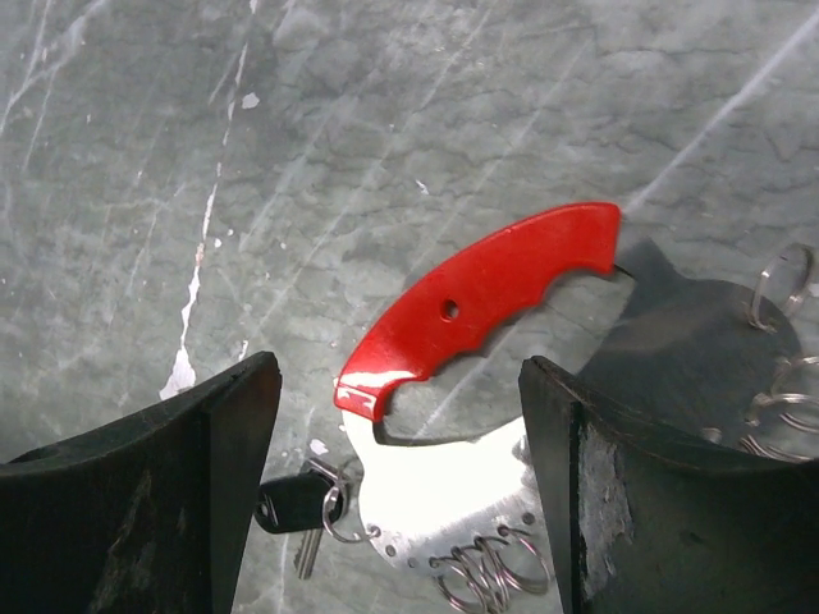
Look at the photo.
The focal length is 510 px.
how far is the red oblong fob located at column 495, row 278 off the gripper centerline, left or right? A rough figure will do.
3 cm right
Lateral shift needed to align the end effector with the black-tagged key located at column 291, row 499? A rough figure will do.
5 cm left
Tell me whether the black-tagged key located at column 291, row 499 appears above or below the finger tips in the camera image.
below
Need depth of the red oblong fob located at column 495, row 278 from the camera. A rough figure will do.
16 cm
